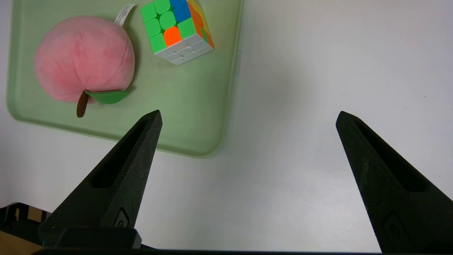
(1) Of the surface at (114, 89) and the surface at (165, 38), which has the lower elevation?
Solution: The surface at (114, 89).
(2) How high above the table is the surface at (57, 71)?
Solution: About 3.3 inches.
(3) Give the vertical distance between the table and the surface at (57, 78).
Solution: About 3.1 inches.
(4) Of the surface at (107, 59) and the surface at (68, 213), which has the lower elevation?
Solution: The surface at (107, 59).
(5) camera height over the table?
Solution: About 11.0 inches.
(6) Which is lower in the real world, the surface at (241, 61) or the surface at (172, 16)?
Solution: The surface at (241, 61).
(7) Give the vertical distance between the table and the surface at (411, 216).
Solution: About 8.0 inches.
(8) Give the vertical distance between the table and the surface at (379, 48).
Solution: About 0.0 inches.
